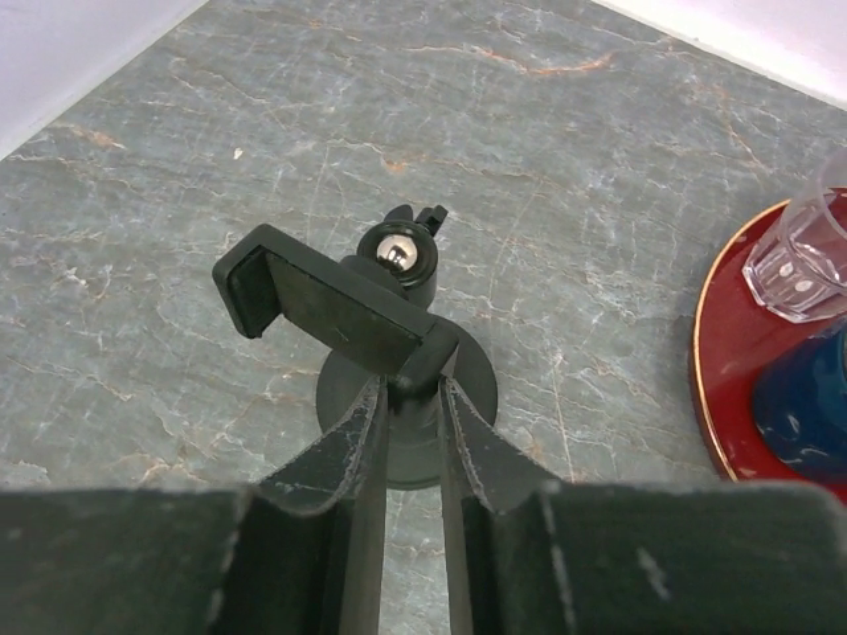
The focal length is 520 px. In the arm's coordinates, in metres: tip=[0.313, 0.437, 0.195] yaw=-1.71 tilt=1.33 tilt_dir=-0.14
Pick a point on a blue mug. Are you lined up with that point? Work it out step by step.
Blue mug: pixel (801, 389)
Going straight down, the gripper lands at: (414, 390)
Offset right in the image ≈ 0.206 m
Offset up in the image ≈ 0.039 m
Image right, in the arm's axes = (cos(yaw), sin(yaw)) = (cos(-1.71), sin(-1.71)) = (-0.139, -0.990)
Image up, in the arm's axes = (-sin(yaw), cos(yaw)) = (0.990, -0.139)
Move = offset right × image right + offset up × image up = 0.206 × (-0.139, -0.990) + 0.039 × (0.990, -0.139) = (0.010, -0.209) m
Goal = tip + move = (0.313, 0.437) + (0.010, -0.209) = (0.323, 0.228) m
Distance to move = √(0.010² + (-0.209)²) = 0.209 m
Lined up (within 0.02 m)? 0.209 ≥ 0.02, so no
